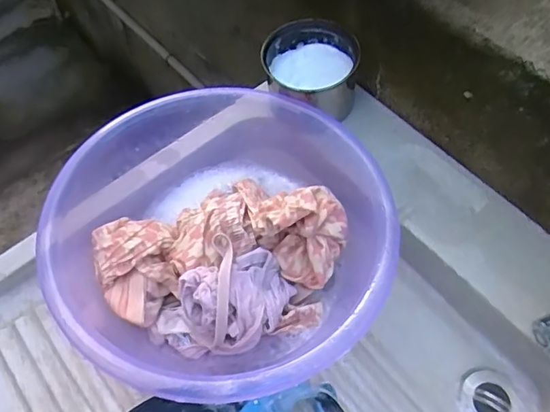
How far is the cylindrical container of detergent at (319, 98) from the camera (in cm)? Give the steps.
Edges: (325, 19), (326, 113)
Physical span ≈ 10.8 cm
Span in pixels = √((326 − 325)² + (113 − 19)²) = 94 px
Focal length ≈ 530 px
Distance = focal length × physical span / span in pixels = 530 × 10.8 / 94 = 60.9 cm
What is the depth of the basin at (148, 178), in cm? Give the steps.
Edges: (36, 246), (399, 246)
Physical span ≈ 36.4 cm
Span in pixels = 399 − 36 = 363 px
Distance = focal length × physical span / span in pixels = 530 × 36.4 / 363 = 53.1 cm
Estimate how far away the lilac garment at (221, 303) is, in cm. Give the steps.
Edges: (260, 248), (194, 358)
Physical span ≈ 12.3 cm
Span in pixels = √((260 − 194)² + (358 − 248)²) = 128 px
Distance = focal length × physical span / span in pixels = 530 × 12.3 / 128 = 50.9 cm
